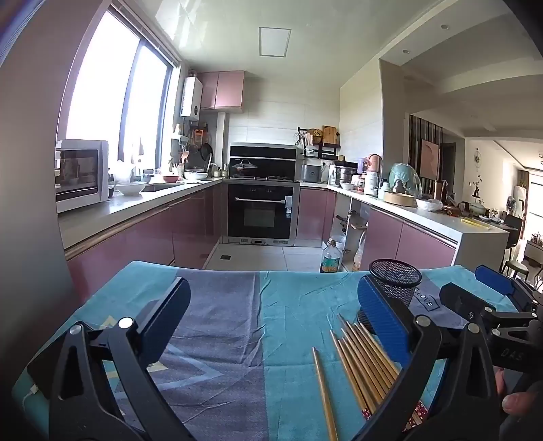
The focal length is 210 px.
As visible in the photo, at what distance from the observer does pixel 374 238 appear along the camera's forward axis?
1.309 m

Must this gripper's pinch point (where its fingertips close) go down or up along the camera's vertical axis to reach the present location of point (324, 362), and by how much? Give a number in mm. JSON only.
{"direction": "down", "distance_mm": 146}

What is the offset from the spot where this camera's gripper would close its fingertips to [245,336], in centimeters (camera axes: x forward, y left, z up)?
(12.4, 4.0, -12.7)

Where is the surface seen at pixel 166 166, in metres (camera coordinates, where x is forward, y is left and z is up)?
(2.035, 1.180, 0.576)

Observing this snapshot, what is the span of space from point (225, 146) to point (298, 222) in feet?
4.762

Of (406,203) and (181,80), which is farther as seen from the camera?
(181,80)

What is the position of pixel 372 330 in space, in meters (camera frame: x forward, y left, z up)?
(0.260, -0.150, -0.170)

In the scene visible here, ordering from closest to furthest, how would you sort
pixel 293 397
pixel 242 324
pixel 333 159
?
pixel 293 397 → pixel 242 324 → pixel 333 159

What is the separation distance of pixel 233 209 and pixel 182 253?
50.07 inches

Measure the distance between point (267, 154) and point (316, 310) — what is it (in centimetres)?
259.6

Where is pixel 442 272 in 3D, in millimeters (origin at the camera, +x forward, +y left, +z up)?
(425, -467, -149)

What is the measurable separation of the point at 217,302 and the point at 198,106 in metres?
2.681

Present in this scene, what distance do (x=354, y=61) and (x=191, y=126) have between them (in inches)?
86.27

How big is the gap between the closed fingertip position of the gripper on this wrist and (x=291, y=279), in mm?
293

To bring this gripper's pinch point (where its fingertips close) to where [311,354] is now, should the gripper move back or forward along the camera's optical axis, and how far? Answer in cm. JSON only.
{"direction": "forward", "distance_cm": 9.6}

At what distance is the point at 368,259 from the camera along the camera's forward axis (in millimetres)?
1384

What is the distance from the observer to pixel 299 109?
268.8 cm

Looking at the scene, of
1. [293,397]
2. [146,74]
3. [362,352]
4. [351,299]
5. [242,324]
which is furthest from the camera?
[146,74]

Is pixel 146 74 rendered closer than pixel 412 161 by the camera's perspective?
Yes

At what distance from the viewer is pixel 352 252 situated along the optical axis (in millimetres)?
1849

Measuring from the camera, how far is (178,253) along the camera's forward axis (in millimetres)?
1128

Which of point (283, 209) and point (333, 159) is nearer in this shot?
point (283, 209)

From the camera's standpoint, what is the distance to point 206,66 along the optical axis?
205.4cm

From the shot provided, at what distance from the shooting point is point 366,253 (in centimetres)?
143.1

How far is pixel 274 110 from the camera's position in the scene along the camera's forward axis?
105.39 inches

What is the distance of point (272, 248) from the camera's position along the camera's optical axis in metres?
2.499

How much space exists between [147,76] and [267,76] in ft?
5.476
